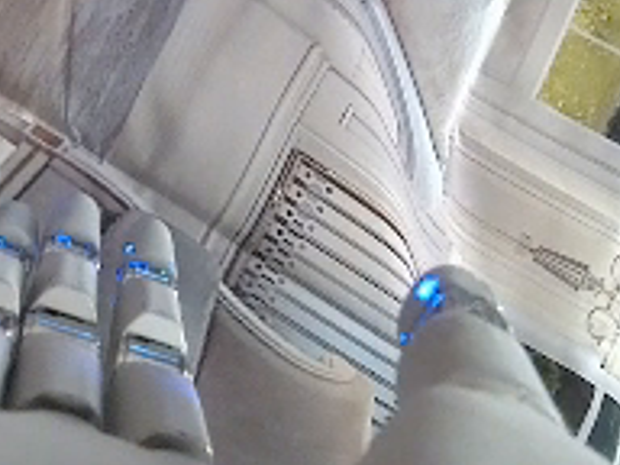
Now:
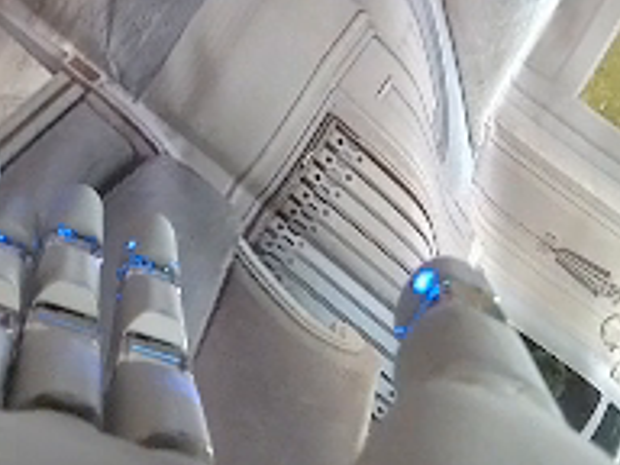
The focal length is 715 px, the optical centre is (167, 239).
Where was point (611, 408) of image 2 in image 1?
[607, 399]
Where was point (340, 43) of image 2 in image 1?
[297, 78]
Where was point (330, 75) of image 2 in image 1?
[291, 111]
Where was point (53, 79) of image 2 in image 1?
[16, 149]
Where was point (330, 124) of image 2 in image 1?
[296, 159]
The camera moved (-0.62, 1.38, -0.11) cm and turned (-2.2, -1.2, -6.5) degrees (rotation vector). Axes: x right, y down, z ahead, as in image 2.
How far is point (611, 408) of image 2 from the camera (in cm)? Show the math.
Same point in image 1: (607, 399)
Lens distortion: small, but non-square pixels can throw off triangulation
Depth ≈ 65.7 cm
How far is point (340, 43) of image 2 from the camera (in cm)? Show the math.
Same point in image 1: (297, 78)
Lens distortion: small, but non-square pixels can throw off triangulation
Depth ≈ 47.2 cm
